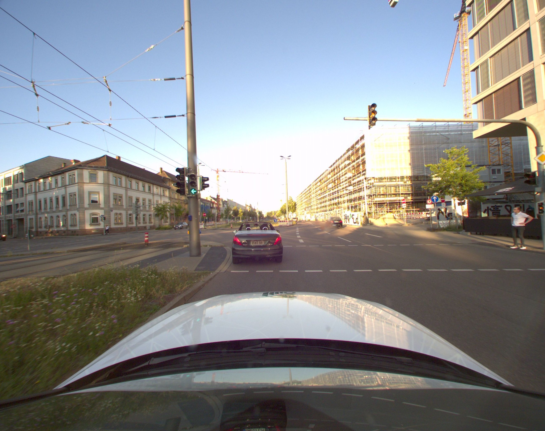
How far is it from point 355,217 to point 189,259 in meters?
28.6

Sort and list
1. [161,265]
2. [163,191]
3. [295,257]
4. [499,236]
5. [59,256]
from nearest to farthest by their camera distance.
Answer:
1. [161,265]
2. [295,257]
3. [59,256]
4. [499,236]
5. [163,191]

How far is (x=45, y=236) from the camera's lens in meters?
42.3

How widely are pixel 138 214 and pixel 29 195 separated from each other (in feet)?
76.8

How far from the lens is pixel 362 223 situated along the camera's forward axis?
29.8 meters

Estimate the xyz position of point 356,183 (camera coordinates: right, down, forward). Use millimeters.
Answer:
(22192, -8317, 56170)

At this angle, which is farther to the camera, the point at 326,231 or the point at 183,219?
the point at 183,219

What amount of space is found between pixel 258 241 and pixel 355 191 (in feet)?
185

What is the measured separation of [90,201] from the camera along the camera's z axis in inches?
1466

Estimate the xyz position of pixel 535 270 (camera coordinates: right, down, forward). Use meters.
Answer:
(7.16, 1.52, 5.64)

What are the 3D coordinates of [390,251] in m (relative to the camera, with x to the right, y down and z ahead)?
(5.00, 1.61, 8.88)

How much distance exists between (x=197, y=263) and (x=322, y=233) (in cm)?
1465

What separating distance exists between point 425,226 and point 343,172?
162ft

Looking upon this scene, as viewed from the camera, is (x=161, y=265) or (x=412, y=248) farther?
(x=412, y=248)

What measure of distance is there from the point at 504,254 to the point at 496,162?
1840 inches

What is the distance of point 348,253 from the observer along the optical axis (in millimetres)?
8444

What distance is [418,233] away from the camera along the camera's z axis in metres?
16.8

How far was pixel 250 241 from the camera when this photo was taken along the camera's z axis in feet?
20.5

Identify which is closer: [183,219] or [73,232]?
[73,232]

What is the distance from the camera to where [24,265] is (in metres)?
7.78

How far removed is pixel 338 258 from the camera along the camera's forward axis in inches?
299

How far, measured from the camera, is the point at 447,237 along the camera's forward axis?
13586 mm

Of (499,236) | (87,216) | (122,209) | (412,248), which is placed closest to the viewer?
(412,248)
